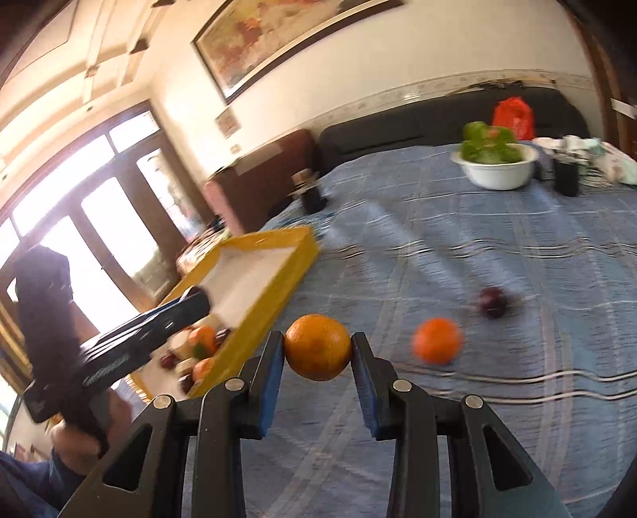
From where the camera is, is the point at (179, 235) the more distant one compared to the box near (278, 275)? Write 1 for yes and 0 for no. It may not be in the frame, in which case answer 'absent'.
1
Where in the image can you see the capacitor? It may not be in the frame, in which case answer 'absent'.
absent
Tell me if the orange near (317, 347) is nearer to the camera than 0.25 m. Write 1 for yes and 0 for no. It may not be in the frame, in which case answer 'absent'.
1
